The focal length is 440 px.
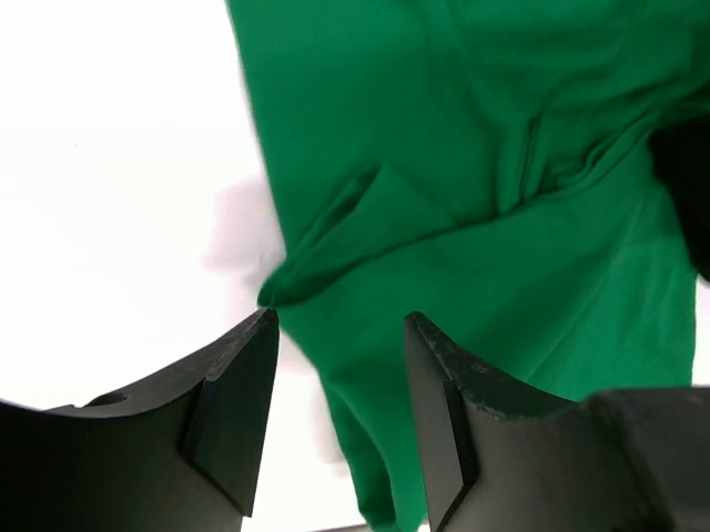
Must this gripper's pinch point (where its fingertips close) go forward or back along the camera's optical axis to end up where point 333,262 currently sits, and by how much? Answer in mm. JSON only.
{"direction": "forward", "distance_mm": 41}

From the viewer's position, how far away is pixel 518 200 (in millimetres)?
193

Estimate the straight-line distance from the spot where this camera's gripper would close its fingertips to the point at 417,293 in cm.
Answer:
6.4

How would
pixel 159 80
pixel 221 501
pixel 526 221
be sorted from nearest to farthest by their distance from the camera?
pixel 221 501
pixel 159 80
pixel 526 221

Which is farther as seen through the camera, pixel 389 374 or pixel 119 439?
pixel 389 374

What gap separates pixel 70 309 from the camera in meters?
0.185

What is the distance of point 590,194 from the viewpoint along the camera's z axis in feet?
0.632

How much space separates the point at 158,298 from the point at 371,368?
104mm

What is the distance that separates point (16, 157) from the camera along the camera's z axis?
159 mm

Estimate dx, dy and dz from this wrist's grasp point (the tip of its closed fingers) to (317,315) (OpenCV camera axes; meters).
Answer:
(-0.012, 0.003, 0.048)

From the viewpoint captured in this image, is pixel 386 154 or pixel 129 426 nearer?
pixel 129 426

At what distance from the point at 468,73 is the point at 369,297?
0.333 feet

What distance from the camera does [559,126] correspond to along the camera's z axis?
182mm

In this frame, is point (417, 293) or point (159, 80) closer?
point (159, 80)

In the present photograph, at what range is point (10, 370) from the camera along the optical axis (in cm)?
19.2

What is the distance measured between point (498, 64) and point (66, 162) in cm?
16.9

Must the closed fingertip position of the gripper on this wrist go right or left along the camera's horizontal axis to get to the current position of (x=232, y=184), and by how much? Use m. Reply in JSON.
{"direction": "left", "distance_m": 0.045}

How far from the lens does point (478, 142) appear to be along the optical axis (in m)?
0.180

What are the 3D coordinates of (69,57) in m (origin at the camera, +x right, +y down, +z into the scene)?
(-0.100, -0.075, 0.149)

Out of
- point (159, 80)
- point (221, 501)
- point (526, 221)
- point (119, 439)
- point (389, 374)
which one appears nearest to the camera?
point (119, 439)

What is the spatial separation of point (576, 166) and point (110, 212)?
0.650 feet

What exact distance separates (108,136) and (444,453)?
0.160m

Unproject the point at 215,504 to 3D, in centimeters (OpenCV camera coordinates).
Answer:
(-2.8, 4.5, 8.3)

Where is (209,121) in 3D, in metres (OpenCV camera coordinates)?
(-0.057, -0.058, 0.165)

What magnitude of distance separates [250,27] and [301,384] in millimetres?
160

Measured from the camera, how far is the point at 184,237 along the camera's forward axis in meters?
0.182

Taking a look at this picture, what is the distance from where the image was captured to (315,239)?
0.612ft
